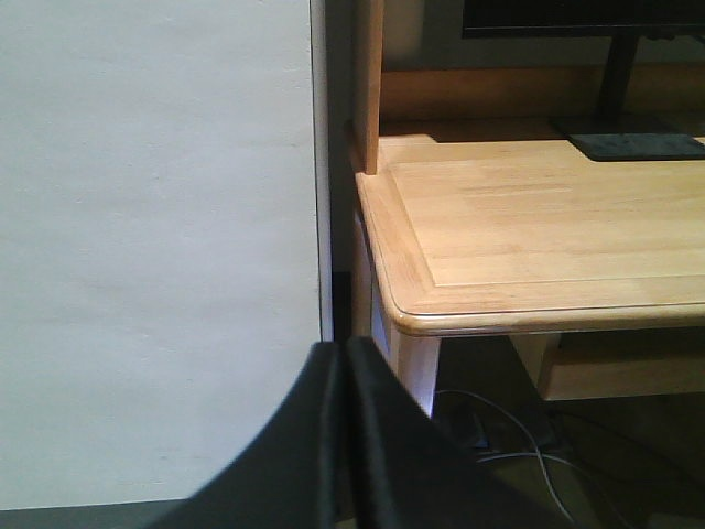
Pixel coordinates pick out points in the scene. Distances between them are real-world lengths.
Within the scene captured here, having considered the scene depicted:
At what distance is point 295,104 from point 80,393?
1.845 feet

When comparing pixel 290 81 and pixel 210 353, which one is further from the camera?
pixel 210 353

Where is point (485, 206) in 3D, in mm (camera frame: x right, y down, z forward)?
(164, -41, 623)

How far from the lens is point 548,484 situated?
3.815ft

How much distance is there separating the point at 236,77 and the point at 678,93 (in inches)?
28.71

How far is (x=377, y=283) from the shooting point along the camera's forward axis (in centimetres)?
52.5

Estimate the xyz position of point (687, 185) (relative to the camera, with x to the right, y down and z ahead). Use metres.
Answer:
(0.418, -0.069, 0.666)

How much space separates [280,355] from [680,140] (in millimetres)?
657

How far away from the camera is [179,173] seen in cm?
68.0

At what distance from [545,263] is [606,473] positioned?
35.50 inches

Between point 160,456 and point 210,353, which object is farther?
point 160,456

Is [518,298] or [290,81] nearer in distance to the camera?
[518,298]

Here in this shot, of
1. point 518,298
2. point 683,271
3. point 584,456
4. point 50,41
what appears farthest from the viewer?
point 584,456

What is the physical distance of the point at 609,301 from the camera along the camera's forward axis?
18.35 inches

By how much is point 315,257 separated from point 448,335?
1.083 ft

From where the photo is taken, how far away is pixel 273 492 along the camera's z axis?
0.221 ft

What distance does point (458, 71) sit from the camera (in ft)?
2.818

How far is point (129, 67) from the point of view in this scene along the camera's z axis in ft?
2.004

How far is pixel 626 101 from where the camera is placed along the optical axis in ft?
2.963

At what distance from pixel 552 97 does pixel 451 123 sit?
169mm

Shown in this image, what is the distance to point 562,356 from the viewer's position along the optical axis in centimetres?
50.3

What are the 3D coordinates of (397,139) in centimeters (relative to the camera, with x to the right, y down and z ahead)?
(8.4, -15.5, 82.2)

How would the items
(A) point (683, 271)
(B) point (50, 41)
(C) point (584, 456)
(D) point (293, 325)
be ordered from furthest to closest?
(C) point (584, 456) > (D) point (293, 325) > (B) point (50, 41) > (A) point (683, 271)
